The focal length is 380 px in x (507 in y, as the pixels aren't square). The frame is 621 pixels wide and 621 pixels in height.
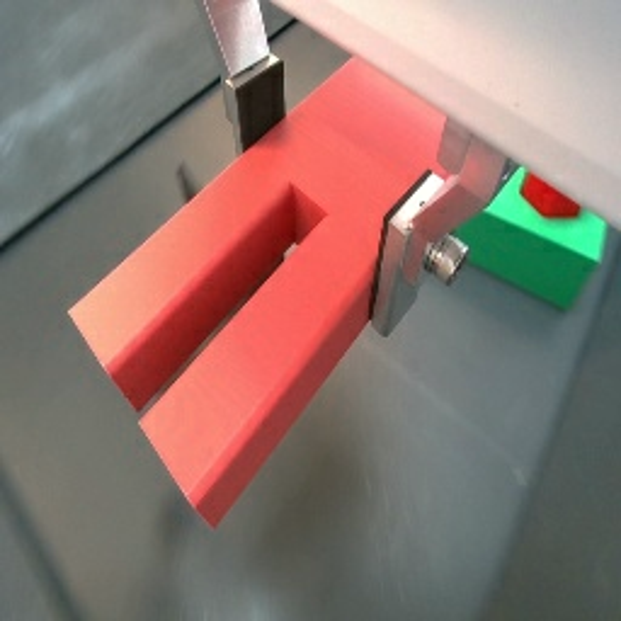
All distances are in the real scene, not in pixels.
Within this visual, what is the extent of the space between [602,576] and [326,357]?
19.1 centimetres

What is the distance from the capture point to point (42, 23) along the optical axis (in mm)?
431

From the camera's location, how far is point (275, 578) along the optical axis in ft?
0.816

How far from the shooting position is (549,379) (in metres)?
0.301

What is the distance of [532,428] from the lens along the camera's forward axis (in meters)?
0.284

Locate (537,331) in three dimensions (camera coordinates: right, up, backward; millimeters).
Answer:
(201, -13, -322)

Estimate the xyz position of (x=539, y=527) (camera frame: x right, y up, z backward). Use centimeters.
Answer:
(14.9, -10.3, -23.6)

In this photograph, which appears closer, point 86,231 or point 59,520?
point 59,520

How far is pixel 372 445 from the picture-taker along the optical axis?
0.286 meters

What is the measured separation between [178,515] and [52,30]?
0.440 meters

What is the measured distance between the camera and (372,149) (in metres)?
0.151

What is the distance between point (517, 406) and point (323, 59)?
43.9 centimetres

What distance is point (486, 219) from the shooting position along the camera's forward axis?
326 mm

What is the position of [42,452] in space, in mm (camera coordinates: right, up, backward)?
(-207, -85, -298)

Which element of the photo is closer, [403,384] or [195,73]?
[403,384]

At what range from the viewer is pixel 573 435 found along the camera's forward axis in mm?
261

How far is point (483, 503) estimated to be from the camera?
10.32 inches

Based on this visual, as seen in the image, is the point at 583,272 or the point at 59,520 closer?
the point at 59,520

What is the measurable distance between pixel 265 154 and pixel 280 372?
0.241 feet

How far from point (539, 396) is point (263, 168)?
266 millimetres

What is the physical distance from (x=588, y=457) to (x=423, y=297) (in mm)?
150

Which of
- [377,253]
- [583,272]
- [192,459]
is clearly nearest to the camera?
[192,459]

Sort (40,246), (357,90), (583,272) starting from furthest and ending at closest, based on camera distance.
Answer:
(40,246), (583,272), (357,90)
